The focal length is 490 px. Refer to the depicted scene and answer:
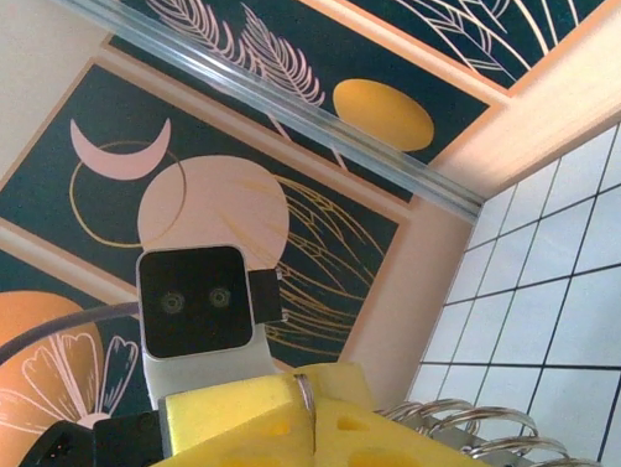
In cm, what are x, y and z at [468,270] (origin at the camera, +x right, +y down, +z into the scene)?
(24.7, 5.8, 76.7)

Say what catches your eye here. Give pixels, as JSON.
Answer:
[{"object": "keyring", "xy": [304, 390]}]

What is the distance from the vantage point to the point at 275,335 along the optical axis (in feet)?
2.609

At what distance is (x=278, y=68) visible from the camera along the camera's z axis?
0.818 metres

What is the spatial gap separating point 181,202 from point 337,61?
13.39 inches

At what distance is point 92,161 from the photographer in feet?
2.663

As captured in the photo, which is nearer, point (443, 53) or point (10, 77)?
point (443, 53)

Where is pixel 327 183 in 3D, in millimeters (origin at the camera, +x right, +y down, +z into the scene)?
(29, -88, 876)

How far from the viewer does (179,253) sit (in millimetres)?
189

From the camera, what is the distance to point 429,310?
84.3 centimetres

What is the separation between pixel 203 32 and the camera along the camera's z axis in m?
0.821

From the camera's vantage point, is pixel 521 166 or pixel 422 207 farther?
pixel 422 207

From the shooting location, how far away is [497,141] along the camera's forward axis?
73.1 centimetres

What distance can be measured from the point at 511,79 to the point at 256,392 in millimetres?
618

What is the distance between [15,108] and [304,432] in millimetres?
916

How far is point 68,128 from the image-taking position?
32.20 inches

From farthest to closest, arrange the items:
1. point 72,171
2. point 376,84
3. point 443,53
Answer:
point 72,171, point 376,84, point 443,53

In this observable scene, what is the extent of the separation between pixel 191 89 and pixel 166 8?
135mm
